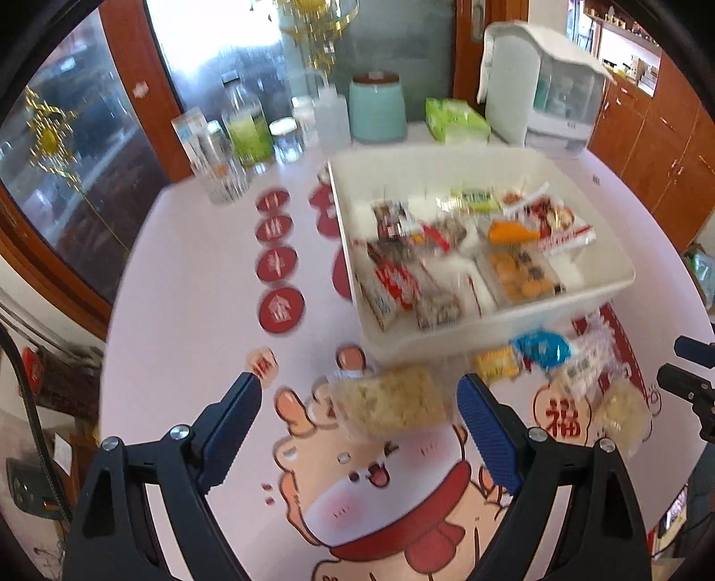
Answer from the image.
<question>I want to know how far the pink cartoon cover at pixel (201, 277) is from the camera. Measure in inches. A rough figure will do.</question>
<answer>about 13 inches</answer>
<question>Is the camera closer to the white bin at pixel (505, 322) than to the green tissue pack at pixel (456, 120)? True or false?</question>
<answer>true</answer>
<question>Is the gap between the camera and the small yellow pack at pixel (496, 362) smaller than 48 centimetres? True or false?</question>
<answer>true</answer>
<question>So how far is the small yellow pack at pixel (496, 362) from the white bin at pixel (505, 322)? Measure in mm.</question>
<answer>about 61 millimetres</answer>
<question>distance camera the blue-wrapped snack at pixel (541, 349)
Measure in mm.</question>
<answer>about 208 millimetres</answer>
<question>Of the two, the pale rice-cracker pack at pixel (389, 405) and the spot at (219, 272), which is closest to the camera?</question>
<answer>the pale rice-cracker pack at pixel (389, 405)</answer>
